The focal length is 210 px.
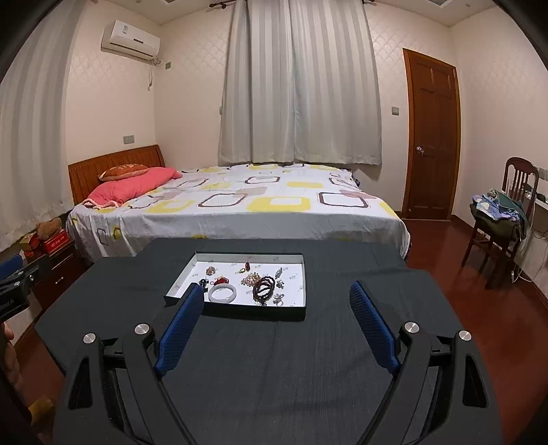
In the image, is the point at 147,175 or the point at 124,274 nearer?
the point at 124,274

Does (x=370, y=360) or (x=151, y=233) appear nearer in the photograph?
(x=370, y=360)

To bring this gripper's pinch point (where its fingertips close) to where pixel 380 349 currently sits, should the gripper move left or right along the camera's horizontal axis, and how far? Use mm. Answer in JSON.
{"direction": "right", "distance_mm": 42}

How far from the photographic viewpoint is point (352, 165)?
197.6 centimetres

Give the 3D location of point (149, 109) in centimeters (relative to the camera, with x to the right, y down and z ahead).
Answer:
(-152.2, -143.3, 185.5)

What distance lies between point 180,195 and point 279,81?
4.822 feet

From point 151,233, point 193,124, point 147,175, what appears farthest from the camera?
point 193,124

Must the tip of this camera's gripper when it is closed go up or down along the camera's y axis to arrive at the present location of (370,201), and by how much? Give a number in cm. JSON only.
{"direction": "up", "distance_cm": 16.7}

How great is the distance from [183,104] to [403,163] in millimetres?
2535

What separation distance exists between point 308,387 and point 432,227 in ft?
7.941

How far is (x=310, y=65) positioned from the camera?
1.560 meters

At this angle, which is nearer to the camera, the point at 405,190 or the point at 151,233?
the point at 151,233

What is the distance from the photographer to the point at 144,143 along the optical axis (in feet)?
6.297

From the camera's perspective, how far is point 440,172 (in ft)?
6.057

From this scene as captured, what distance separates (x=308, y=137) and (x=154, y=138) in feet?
5.984

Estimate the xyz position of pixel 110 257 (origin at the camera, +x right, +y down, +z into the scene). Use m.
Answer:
(-0.651, 0.108, 0.629)

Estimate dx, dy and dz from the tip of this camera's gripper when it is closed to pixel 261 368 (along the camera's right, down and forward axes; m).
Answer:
(-0.027, 0.199, 0.173)

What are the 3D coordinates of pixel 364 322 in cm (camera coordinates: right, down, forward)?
(4.3, 4.6, 9.1)

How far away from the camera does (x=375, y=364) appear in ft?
0.927

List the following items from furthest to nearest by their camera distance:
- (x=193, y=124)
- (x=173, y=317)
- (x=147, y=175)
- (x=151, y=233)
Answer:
1. (x=193, y=124)
2. (x=147, y=175)
3. (x=151, y=233)
4. (x=173, y=317)

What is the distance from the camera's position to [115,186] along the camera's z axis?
1.173 m

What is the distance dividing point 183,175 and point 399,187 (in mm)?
2305

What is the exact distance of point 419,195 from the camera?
2.002 meters

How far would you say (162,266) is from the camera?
0.591 metres

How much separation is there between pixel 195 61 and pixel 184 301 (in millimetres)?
2676

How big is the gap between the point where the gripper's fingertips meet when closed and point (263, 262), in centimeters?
47.0

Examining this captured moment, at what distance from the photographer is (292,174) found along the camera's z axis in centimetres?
157.7
